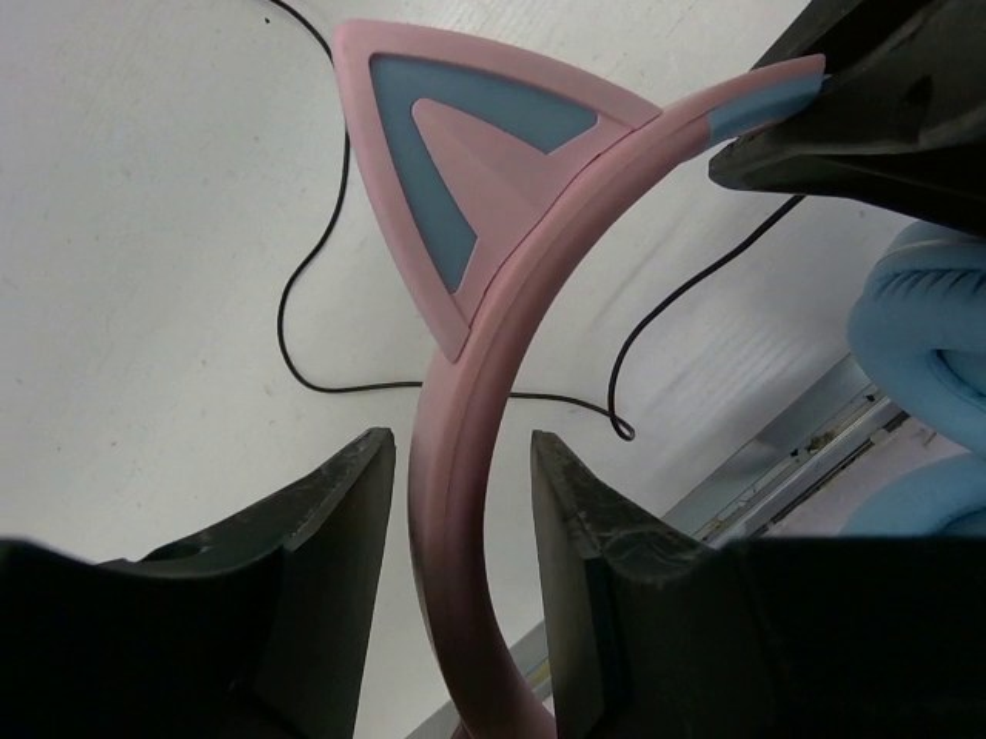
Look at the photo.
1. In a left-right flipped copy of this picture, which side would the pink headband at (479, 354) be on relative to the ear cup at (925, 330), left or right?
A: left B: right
B
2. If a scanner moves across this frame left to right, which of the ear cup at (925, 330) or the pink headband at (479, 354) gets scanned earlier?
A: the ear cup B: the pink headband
B
